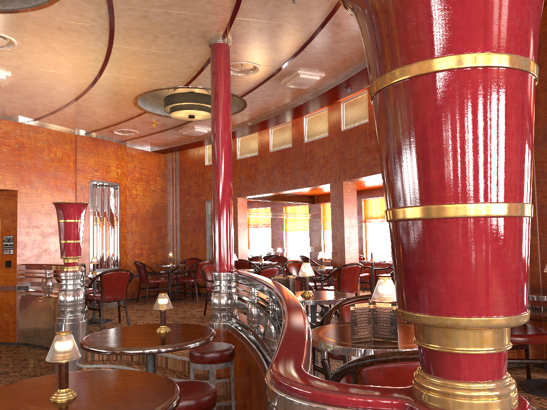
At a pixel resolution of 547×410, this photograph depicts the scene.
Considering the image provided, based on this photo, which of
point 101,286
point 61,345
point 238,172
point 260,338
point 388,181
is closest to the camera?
point 388,181

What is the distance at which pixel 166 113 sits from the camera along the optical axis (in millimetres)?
7642

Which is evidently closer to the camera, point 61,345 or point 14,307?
point 61,345

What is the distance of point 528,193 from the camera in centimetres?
76

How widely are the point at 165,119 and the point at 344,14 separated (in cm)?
431

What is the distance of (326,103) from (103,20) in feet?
11.6

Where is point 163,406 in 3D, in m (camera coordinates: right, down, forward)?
(-0.40, 0.71, 1.72)

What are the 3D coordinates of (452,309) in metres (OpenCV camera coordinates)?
(0.28, 0.15, 0.74)

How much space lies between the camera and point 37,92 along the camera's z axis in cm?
635

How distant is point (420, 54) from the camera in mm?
749

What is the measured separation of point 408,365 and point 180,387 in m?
1.59

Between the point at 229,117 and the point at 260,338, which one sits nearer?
the point at 260,338

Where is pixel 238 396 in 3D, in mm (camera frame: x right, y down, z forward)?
(-302, 1595, 4084)

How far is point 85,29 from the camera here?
4.52 m

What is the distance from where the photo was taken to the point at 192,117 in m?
7.05

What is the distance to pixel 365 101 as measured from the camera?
7009mm

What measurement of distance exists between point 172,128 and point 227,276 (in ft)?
15.3

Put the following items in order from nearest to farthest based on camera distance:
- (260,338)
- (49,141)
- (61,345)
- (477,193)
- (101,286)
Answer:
(477,193) < (61,345) < (260,338) < (101,286) < (49,141)

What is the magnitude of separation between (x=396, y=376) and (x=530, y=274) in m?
3.38

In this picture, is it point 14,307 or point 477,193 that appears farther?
point 14,307

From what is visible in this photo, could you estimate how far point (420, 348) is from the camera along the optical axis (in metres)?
0.82

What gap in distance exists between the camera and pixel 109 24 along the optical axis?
174 inches

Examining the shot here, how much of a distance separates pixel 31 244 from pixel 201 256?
359cm
